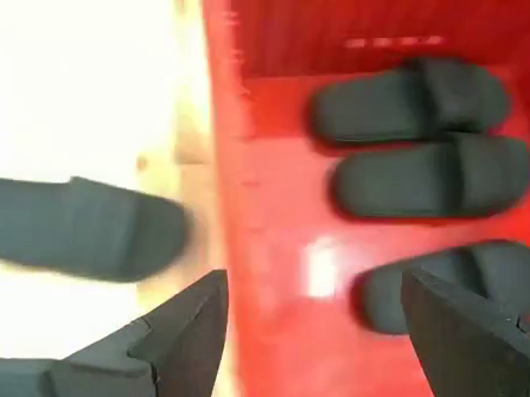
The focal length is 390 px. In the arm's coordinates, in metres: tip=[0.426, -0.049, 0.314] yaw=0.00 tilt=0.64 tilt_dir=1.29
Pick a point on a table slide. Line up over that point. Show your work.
Table slide: at (59, 229)
Where the gripper would land: (257, 296)
Error right in the image ≈ -0.159 m
Error up in the image ≈ 0.062 m
Image right, in the arm's axes = (cos(yaw), sin(yaw)) = (cos(0.00), sin(0.00)) = (1.000, 0.000)
Image up, in the arm's axes = (-sin(yaw), cos(yaw)) = (0.000, 1.000)
Move = error right × image right + error up × image up = -0.159 × (1.000, 0.000) + 0.062 × (0.000, 1.000) = (-0.159, 0.062) m
Goal = tip + move = (0.426, -0.049) + (-0.159, 0.062) = (0.267, 0.013) m
Length of the move = √((-0.159)² + 0.062²) = 0.171 m
Lined up before the move (within 0.02 m)? 0.171 ≥ 0.02, so no
